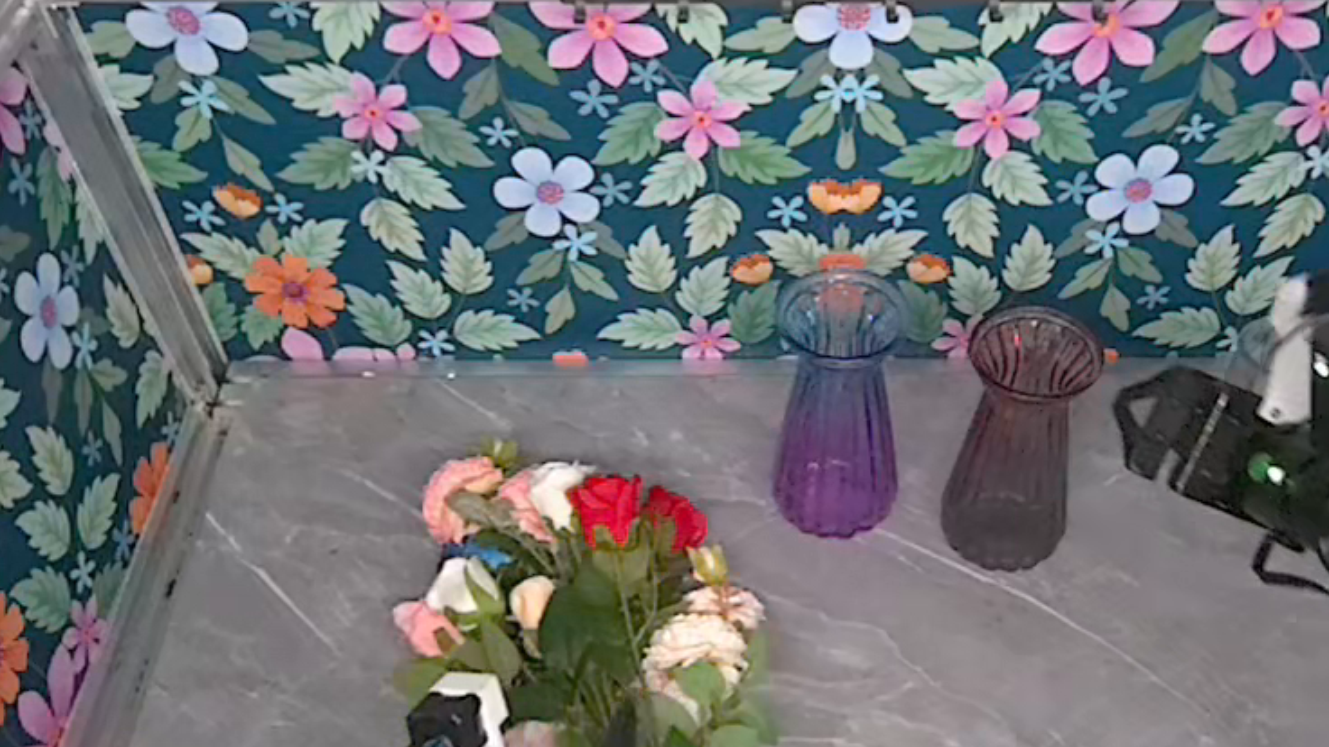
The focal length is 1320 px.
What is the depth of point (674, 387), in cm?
121.4
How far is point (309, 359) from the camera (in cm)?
125.3
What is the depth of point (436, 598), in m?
0.99
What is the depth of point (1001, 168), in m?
1.10
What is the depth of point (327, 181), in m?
1.10
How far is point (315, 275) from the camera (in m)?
1.18
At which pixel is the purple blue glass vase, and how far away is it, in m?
(835, 428), 0.998 m
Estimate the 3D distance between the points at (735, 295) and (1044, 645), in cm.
41.7
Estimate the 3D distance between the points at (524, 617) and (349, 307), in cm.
40.3
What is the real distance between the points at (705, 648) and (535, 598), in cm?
13.6
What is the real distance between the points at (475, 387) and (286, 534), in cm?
22.0
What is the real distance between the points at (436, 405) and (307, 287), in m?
0.15
